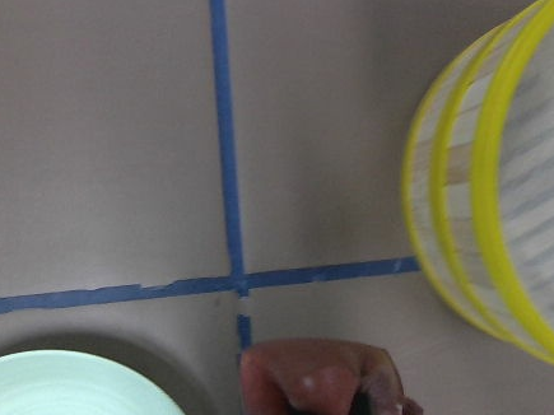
What's the depth to the spot at (x=170, y=247)? Give it in mm. Roughly is fine.
Answer: 381 millimeters
The spot at (x=170, y=247) is how far from the spot at (x=432, y=105)? Give it in mm. Roughly is fine.
Answer: 187 millimeters
Give me the depth of the spot at (x=127, y=252). Give it in mm. Roughly is fine.
Answer: 379 millimeters
Depth ordering question: the spot at (x=531, y=124) in front of the spot at (x=156, y=345) relative to the camera? True or false?
Answer: true
What's the camera's distance to the spot at (x=410, y=47)? Give it in mm. Roughly is fine.
Answer: 392 millimeters
Please report the distance between the lens and the spot at (x=432, y=105). Give it in mm. Roughly is fine.
Answer: 362 millimeters
Could you estimate how far the spot at (x=121, y=351) is from the camera? Give it in mm. Roughly is fine.
Answer: 380 millimeters
